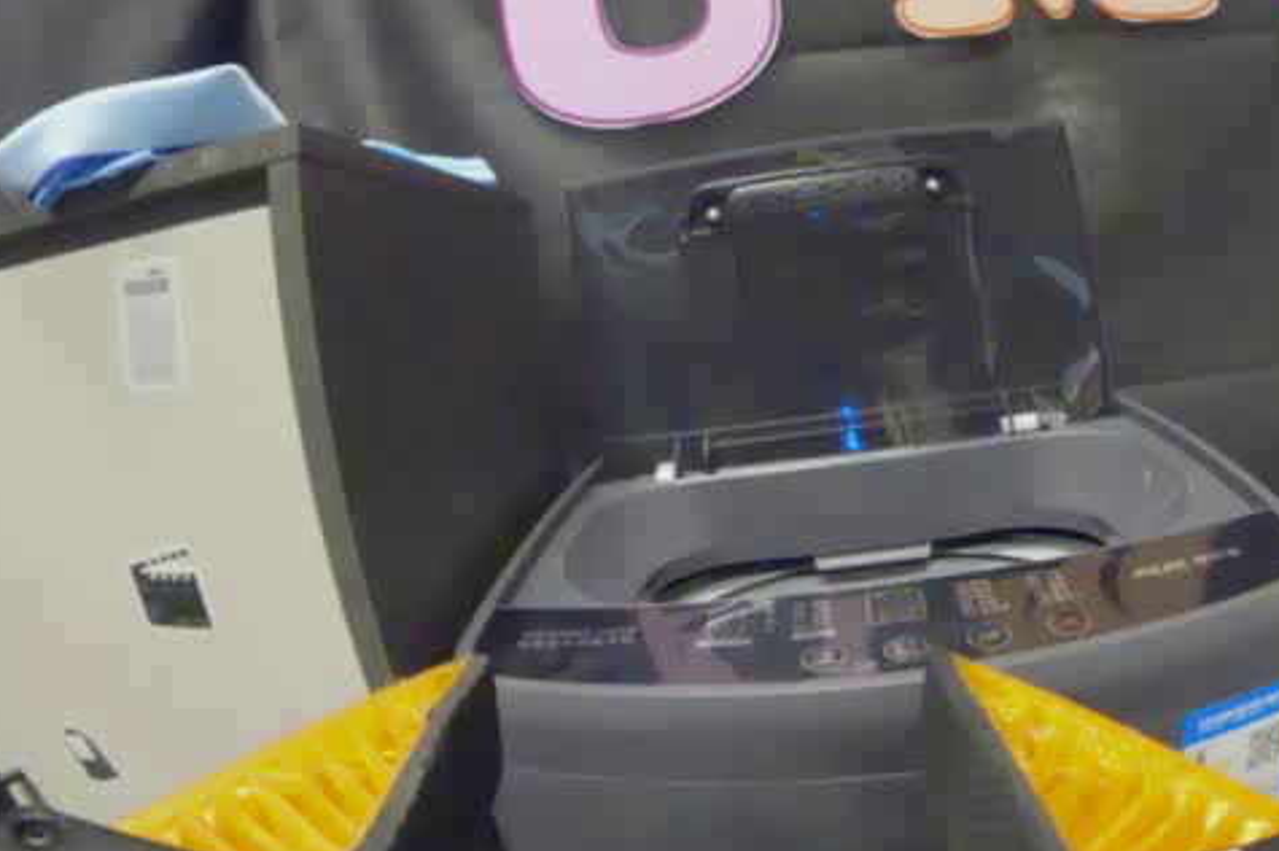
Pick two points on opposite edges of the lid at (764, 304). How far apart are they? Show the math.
Real span ~ 34.3 cm
Edges: (584, 326), (1089, 265)
Span in the image = sqrt((1089 - 584)**2 + (326 - 265)**2) = 509 px
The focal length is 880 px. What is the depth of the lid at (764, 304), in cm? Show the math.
Distance = focal length * real span / span in the image = 880 * 34.3 / 509 = 59.3 cm
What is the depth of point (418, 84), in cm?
79.5
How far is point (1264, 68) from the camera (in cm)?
69.5
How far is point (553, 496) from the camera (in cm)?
54.3
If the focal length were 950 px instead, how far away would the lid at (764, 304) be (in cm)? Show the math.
Distance = focal length * real span / span in the image = 950 * 34.3 / 509 = 64.0 cm
